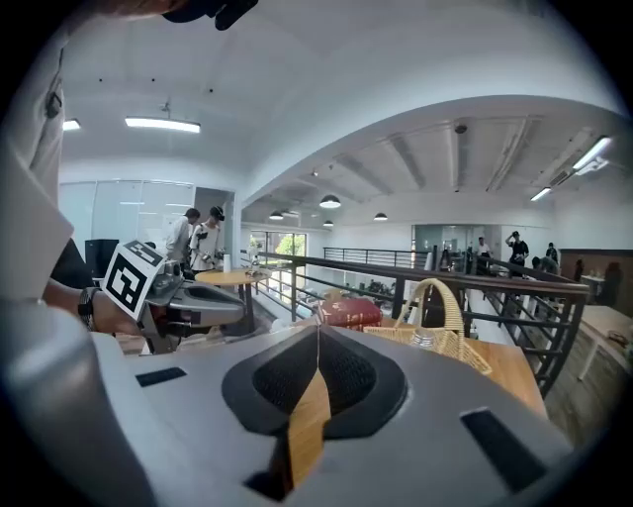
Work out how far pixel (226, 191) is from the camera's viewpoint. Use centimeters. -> 288.8 centimeters
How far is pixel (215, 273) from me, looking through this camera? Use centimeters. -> 167.3 centimeters
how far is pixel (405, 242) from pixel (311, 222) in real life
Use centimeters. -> 392.7 centimeters
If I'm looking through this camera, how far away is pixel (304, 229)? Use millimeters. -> 6394 millimeters
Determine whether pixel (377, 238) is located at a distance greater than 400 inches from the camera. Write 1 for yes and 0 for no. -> 0
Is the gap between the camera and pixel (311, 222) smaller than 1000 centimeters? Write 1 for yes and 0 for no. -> 1
